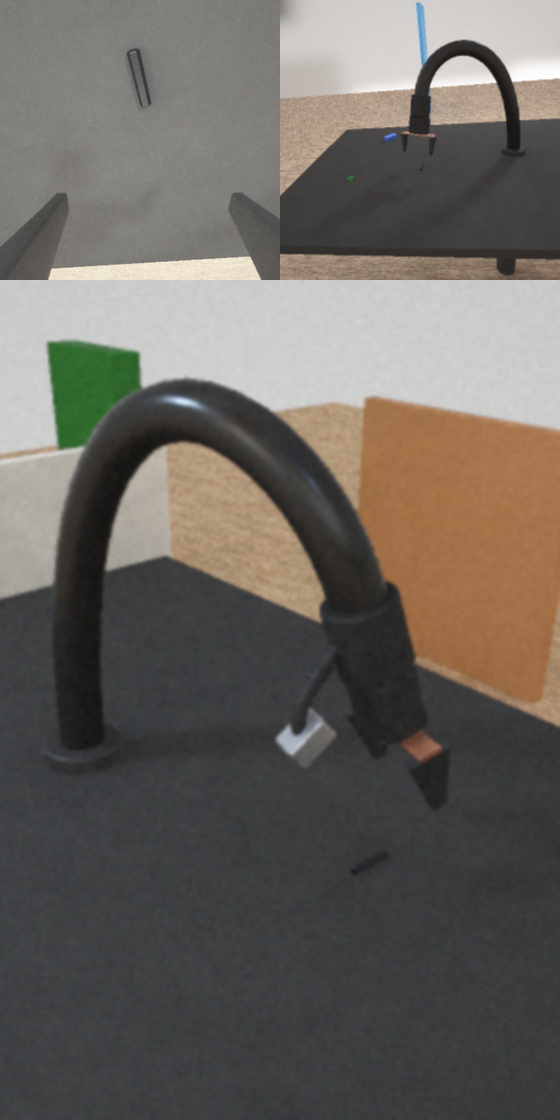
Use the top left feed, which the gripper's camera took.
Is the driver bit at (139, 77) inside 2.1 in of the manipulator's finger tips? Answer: no
